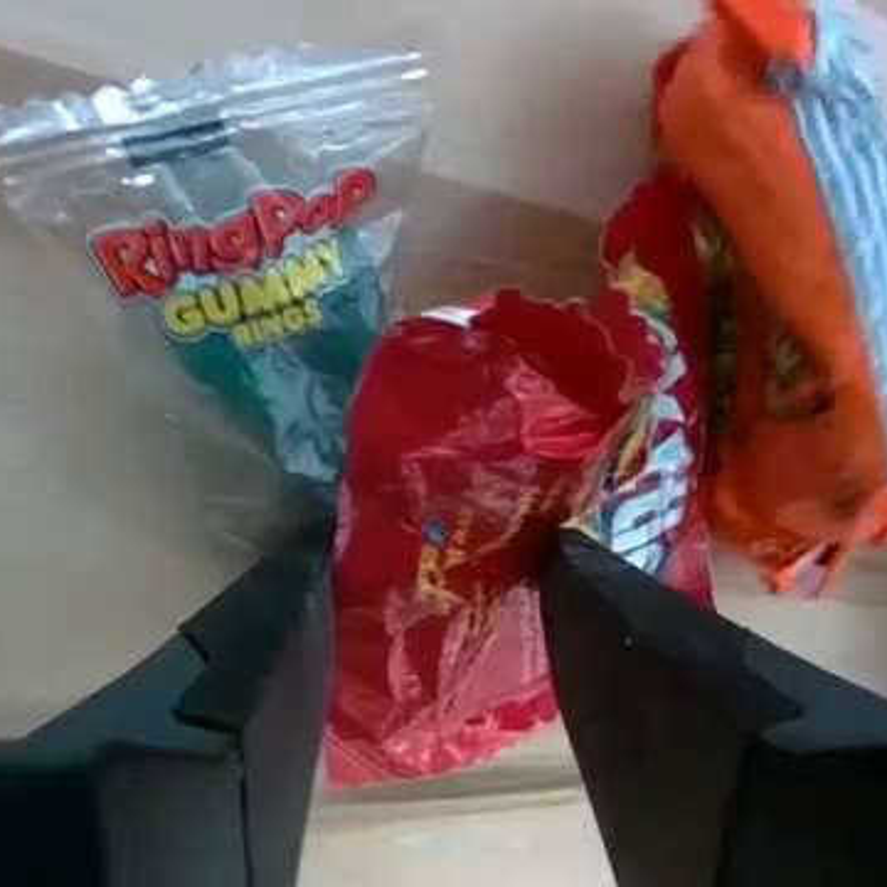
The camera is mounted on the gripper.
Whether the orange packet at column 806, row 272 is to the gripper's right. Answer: yes
